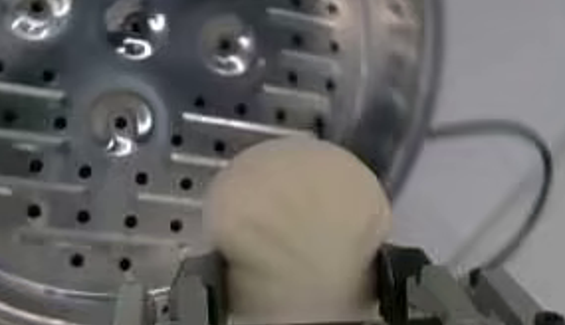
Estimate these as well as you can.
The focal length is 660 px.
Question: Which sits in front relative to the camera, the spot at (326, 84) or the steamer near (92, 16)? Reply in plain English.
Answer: I'd say the steamer near (92, 16).

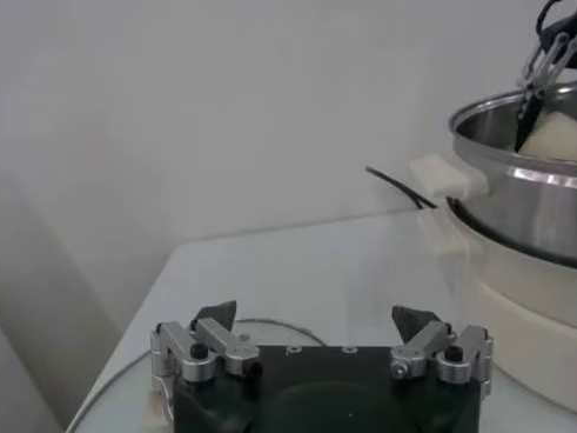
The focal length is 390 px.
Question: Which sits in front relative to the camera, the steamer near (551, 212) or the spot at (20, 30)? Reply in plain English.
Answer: I'd say the steamer near (551, 212).

